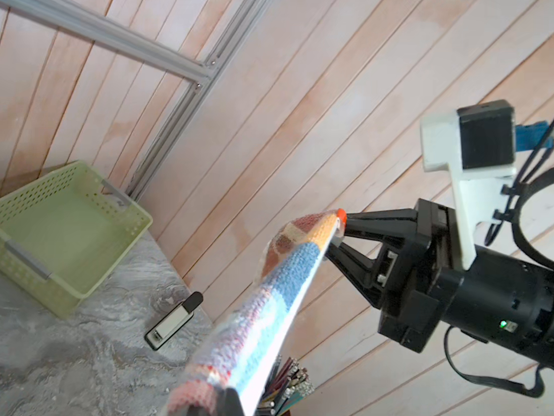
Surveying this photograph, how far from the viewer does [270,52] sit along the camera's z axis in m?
0.753

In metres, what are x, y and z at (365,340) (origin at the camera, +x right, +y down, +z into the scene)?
(0.173, 0.254, 0.736)

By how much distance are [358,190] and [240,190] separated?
0.869 feet

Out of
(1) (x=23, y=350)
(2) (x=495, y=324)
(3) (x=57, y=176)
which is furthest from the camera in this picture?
(3) (x=57, y=176)

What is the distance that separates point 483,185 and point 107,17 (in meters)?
0.553

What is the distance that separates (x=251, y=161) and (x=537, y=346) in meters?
0.619

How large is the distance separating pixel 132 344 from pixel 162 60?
1.674 feet

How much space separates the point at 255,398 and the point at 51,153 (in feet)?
2.322

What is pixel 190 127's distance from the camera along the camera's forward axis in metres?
0.839

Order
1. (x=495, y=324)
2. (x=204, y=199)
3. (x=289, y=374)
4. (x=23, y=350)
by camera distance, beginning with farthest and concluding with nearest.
(x=204, y=199) > (x=289, y=374) > (x=23, y=350) > (x=495, y=324)

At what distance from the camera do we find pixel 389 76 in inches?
26.99

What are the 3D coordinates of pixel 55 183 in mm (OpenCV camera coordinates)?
(-461, -47, 638)

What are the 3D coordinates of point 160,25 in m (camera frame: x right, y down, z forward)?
(-0.224, -0.326, 0.624)

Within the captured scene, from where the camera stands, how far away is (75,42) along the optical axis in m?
0.520

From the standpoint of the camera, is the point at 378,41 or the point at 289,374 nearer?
the point at 289,374

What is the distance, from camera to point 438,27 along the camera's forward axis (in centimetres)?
65.4

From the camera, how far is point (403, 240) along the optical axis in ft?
0.862

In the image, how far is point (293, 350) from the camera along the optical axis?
794 mm

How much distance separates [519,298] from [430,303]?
2.23 inches

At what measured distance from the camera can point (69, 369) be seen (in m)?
0.482

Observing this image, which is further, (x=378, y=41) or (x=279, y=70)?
(x=279, y=70)

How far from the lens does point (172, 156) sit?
0.867 meters

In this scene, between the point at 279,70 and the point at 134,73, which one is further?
the point at 279,70
